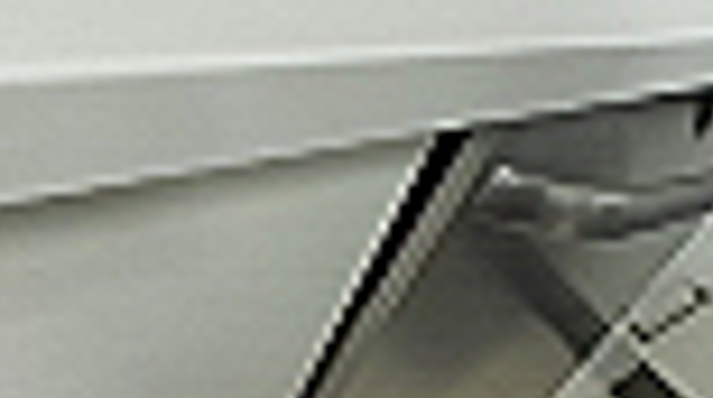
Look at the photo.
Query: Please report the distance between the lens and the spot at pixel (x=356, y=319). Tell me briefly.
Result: 49.1 centimetres or so.
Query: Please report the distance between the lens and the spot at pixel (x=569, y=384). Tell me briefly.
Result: 113.8 centimetres or so.
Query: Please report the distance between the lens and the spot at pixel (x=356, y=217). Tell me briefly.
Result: 41.4 centimetres or so.
